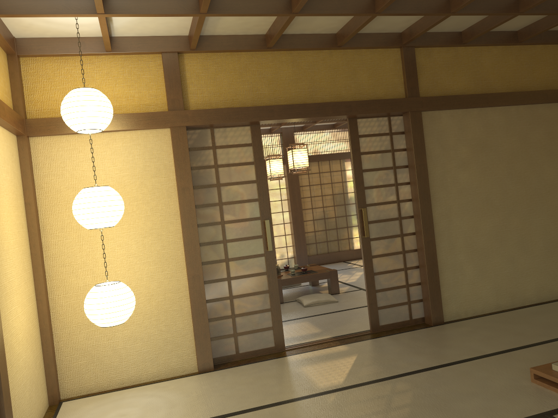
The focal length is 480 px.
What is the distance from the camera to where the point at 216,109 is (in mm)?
4410

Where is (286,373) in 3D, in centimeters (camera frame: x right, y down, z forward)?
(7, 139, 409)

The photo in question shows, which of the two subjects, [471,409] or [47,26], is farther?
[47,26]

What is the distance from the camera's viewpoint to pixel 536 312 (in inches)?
199

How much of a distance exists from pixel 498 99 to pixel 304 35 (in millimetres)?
2271

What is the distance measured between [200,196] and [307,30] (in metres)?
1.87

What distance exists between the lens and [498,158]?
532 centimetres

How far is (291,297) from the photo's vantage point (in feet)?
23.8

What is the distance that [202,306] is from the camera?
4372 millimetres

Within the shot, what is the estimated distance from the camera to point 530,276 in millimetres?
5406

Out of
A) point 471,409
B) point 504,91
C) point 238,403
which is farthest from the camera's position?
point 504,91

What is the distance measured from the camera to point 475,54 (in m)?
5.26

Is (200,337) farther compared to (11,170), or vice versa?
(200,337)

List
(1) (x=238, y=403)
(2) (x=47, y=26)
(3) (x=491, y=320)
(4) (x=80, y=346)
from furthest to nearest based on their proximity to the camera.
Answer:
(3) (x=491, y=320), (4) (x=80, y=346), (2) (x=47, y=26), (1) (x=238, y=403)

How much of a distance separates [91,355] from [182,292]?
93 cm

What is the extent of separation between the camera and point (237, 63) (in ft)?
14.9

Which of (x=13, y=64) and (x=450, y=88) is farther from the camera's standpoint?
(x=450, y=88)

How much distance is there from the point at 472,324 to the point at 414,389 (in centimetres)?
171

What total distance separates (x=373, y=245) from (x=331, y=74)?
179cm

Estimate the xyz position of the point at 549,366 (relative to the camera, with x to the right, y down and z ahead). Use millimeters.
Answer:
(1885, 1096, 3368)

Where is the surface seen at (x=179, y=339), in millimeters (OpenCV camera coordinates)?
(-901, 1181, 4356)

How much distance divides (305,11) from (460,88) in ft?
7.37

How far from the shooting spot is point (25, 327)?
11.6 ft
